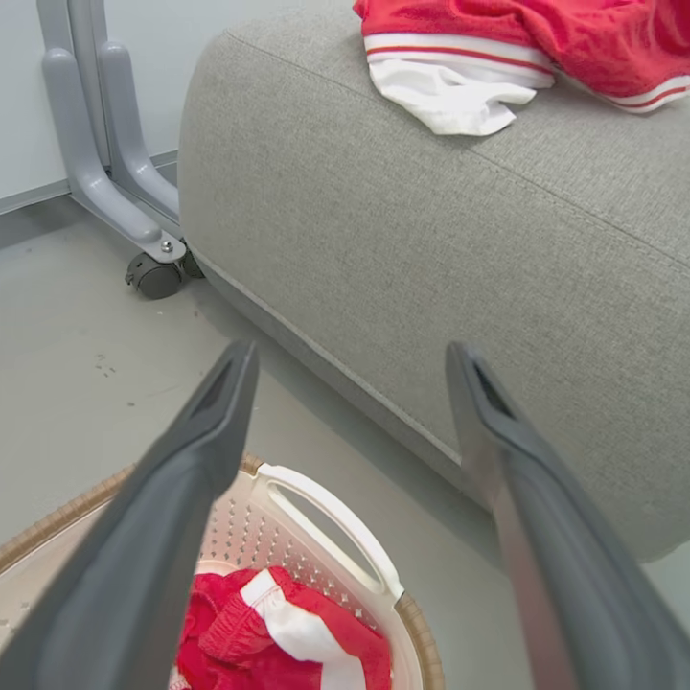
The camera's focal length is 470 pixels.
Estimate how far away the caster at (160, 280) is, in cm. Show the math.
Real size ≈ 6.4 cm
Edges: (127, 268), (179, 288)
Size in pixels = √((179 − 127)² + (288 − 268)²) = 56 px
Depth = focal length × real size ÷ size in pixels = 470 × 6.4 ÷ 56 = 53.7 cm
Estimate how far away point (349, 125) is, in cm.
32.6
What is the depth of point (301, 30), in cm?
36.7
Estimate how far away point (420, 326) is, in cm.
33.5
